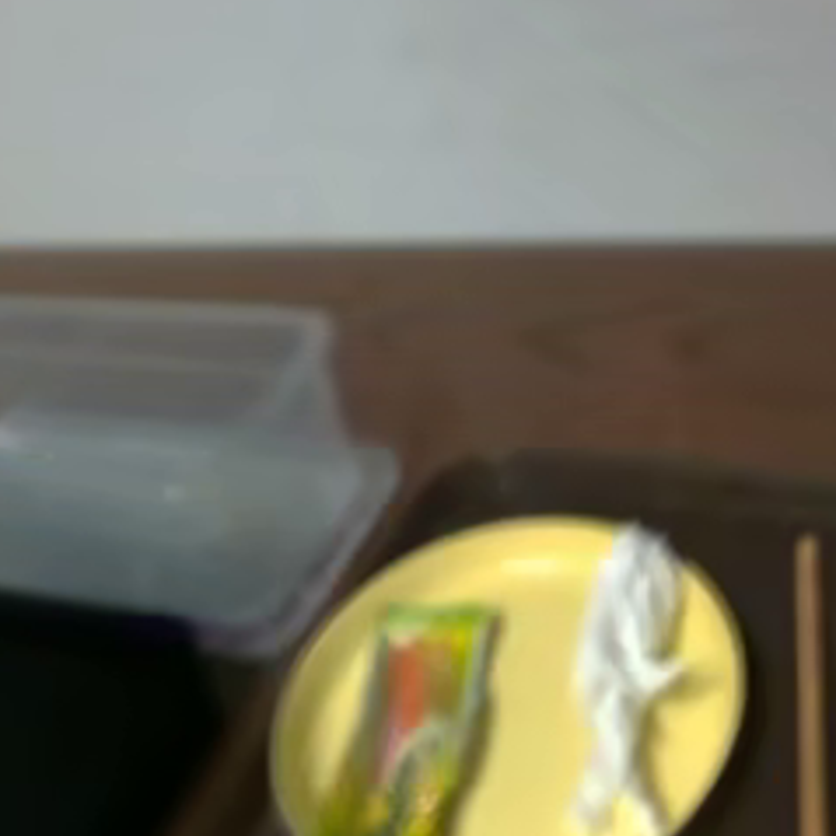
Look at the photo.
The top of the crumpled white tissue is 3.7 centimetres above the table.
